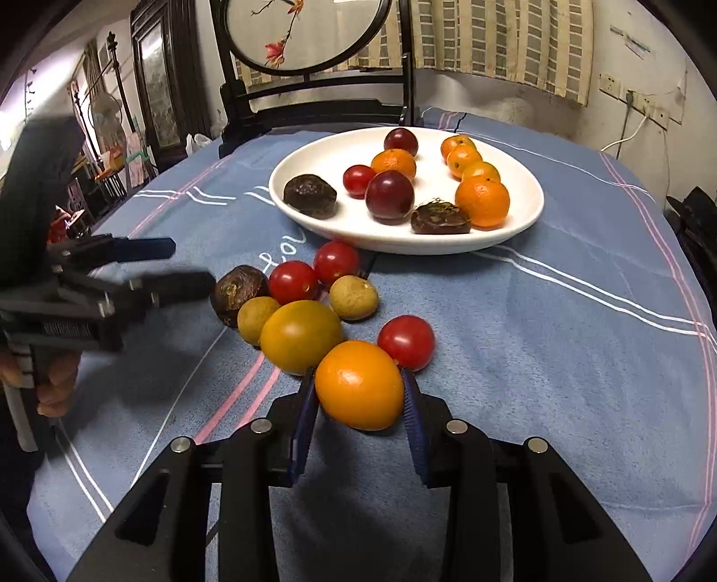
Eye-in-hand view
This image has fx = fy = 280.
Input: which one is more distant the blue tablecloth at [560, 322] or the point at [272, 321]
Answer in a sentence.
Output: Between the blue tablecloth at [560, 322] and the point at [272, 321], the greater distance from the camera belongs to the blue tablecloth at [560, 322].
Input: Which of these is closer to the viewer: the dark brown fruit at [236, 290] or the larger yellow-orange fruit at [301, 336]? Answer in a sentence.
Output: Between the dark brown fruit at [236, 290] and the larger yellow-orange fruit at [301, 336], the one closer to the camera is the larger yellow-orange fruit.
Input: Which of these two is further from the camera: the white plate at [513, 228], the point at [413, 233]? Answer in a sentence.
Output: Ranking the white plate at [513, 228] and the point at [413, 233] by depth, the farther comes out as the point at [413, 233].
Input: Is the cherry tomato at [407, 343] or the point at [379, 243] the nearer one? Answer in a sentence.
Output: In the comparison between the cherry tomato at [407, 343] and the point at [379, 243], the closer to the camera is the cherry tomato at [407, 343].
Input: I want the one farther from the camera, the point at [491, 417] or the point at [245, 101]. Answer in a sentence.
Output: From the camera's viewpoint, the farther of the point at [491, 417] and the point at [245, 101] is the point at [245, 101].
Input: Of the point at [562, 352] and the point at [458, 137], which lies nearer to the camera? Answer in a sentence.
Output: Between the point at [458, 137] and the point at [562, 352], the nearer to the camera turns out to be the point at [562, 352].
